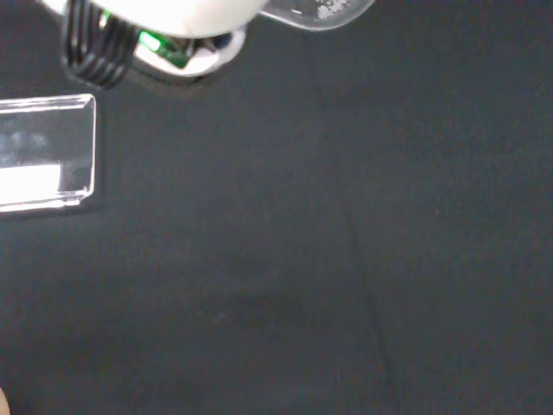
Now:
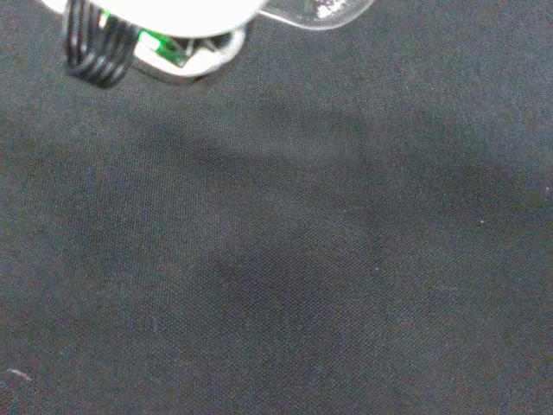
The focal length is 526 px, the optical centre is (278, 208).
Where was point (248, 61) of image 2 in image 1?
[288, 172]
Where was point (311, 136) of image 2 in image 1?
[323, 202]
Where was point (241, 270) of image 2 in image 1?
[301, 266]
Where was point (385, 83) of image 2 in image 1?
[355, 170]
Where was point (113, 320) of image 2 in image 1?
[254, 291]
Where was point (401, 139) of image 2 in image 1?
[365, 197]
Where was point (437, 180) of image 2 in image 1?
[385, 213]
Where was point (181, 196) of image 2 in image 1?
[270, 239]
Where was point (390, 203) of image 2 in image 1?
[364, 228]
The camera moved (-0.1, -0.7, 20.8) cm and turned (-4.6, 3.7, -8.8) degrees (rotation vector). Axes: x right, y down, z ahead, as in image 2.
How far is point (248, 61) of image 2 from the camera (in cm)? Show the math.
Match in image 1: (288, 172)
Lens distortion: small
Corrected for the turn = (288, 172) rotated by (4.6, -3.7, 8.8) degrees = (263, 129)
Disparity in y = 129 − 61 = 68 px
Pixels from centre = 129 − 208 = -79 px
Depth = (focal length × move down − pixels from centre × move ahead) / disparity = (526 × (-0.7) − (-79) × 20.8) / 68 = (-368.2 − (-1643.2)) / 68 = 1275 / 68 = 18.8 cm
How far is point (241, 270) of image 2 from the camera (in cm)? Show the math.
Match in image 1: (301, 266)
Lens distortion: small
Corrected for the turn = (301, 266) rotated by (4.6, -3.7, 8.8) degrees = (261, 224)
Disparity in y = 224 − 270 = -46 px
Pixels from centre = 224 − 208 = 16 px
Depth = (focal length × move down − pixels from centre × move ahead) / disparity = (526 × (-0.7) − 16 × 20.8) / (-46) = (-368.2 − 332.8) / (-46) = -701 / (-46) = 15.2 cm
